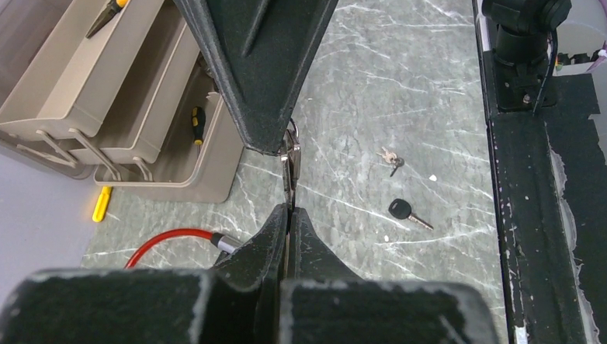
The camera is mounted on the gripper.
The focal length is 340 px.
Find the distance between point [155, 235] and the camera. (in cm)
59.8
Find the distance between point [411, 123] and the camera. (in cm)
51.2
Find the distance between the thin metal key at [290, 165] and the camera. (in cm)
13.1
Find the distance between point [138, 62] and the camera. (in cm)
54.1
